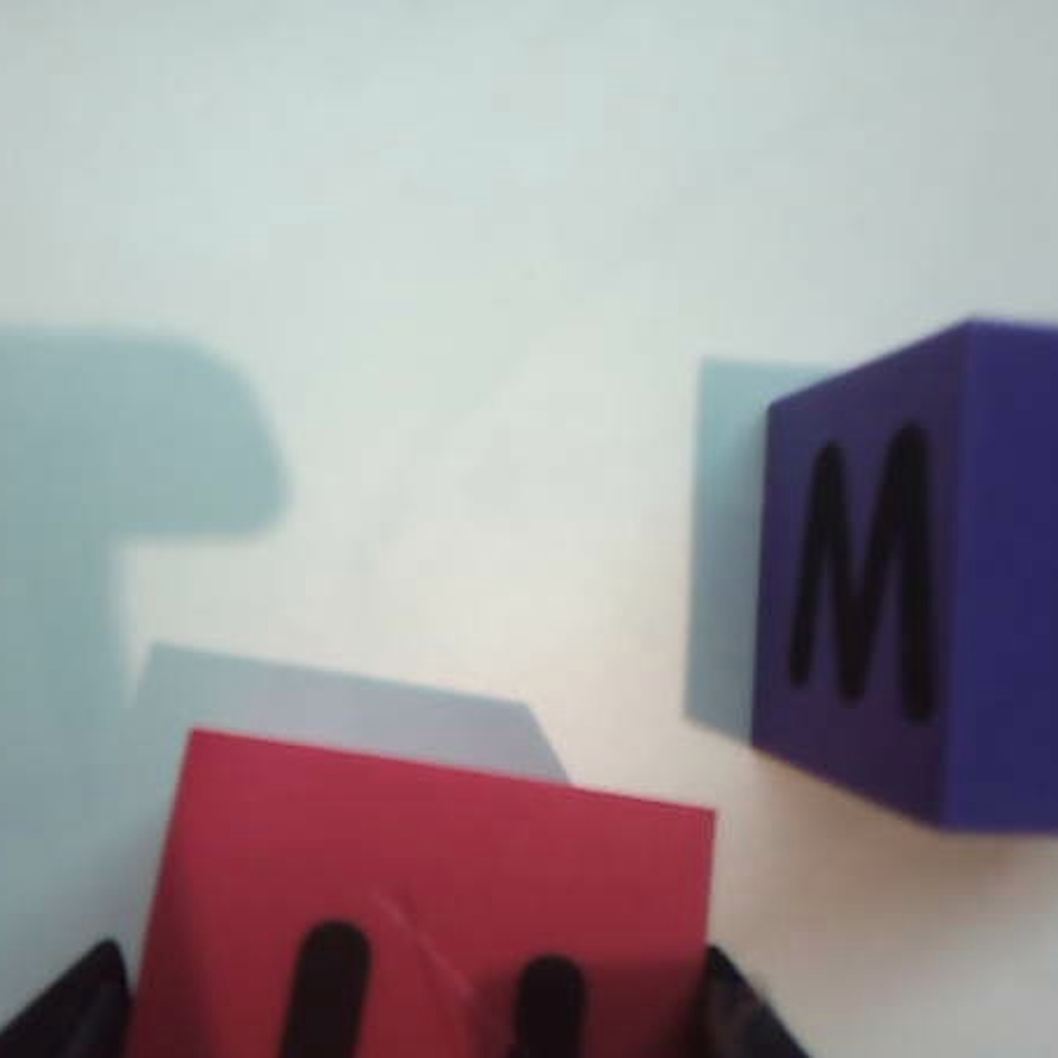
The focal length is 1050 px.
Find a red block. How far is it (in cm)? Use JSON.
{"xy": [474, 875], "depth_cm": 9.8}
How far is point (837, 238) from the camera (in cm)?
15.6
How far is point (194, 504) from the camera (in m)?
0.143
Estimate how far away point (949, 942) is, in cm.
16.0
